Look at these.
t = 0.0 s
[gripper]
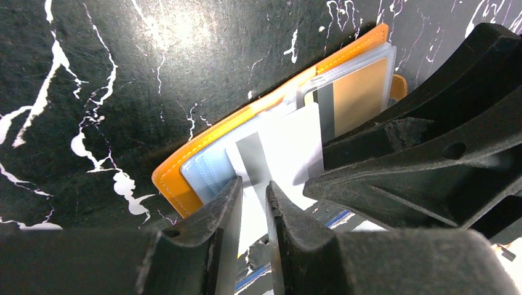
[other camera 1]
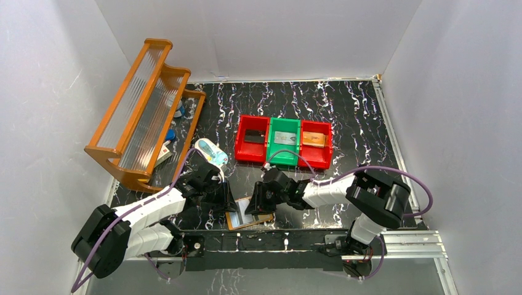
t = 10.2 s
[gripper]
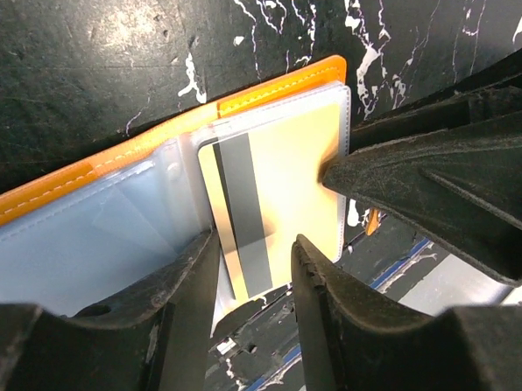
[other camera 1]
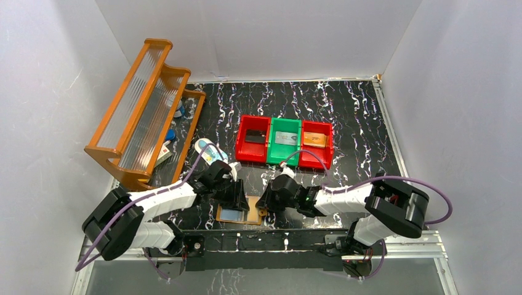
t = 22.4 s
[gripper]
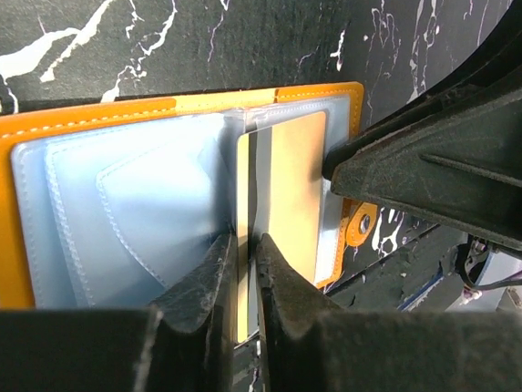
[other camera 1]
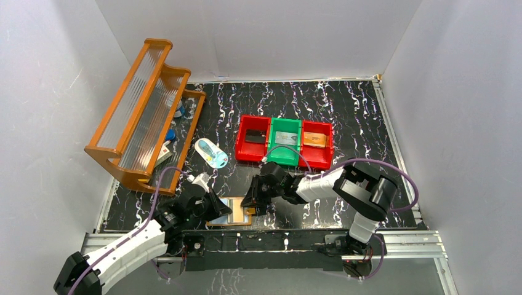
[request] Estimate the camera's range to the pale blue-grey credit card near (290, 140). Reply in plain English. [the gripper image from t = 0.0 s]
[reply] Estimated at 5.9 inches.
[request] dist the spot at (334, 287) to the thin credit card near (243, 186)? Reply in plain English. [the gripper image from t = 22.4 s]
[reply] Looks like 4.8 inches.
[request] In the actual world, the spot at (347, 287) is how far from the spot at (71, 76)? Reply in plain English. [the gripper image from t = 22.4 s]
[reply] Estimated: 8.1 inches.
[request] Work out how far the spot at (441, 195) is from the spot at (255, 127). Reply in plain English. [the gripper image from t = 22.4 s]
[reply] About 3.1 inches.
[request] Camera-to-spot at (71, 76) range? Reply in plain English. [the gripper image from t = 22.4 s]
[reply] 3.8 inches from the camera.
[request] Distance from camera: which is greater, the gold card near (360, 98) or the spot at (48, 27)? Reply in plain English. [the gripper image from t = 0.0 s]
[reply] It's the gold card near (360, 98).
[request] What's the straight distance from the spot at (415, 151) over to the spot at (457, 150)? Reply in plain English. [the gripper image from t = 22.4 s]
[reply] Close to 0.6 inches.
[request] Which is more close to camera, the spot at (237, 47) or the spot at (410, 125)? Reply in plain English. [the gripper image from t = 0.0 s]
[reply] I'd say the spot at (237, 47).
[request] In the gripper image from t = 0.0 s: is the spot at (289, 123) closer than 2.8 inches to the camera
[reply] No
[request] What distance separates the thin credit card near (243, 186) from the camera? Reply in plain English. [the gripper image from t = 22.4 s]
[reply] Its depth is about 5.6 inches.
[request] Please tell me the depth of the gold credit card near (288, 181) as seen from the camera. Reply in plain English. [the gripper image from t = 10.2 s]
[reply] 5.7 inches, roughly.
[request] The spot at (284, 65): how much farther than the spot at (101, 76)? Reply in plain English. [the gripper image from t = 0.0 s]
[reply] Close to 1.7 inches.
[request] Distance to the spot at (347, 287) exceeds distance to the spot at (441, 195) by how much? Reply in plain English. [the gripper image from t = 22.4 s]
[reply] 3.8 inches.
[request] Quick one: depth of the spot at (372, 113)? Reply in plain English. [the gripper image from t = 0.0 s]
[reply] 7.4 inches from the camera.
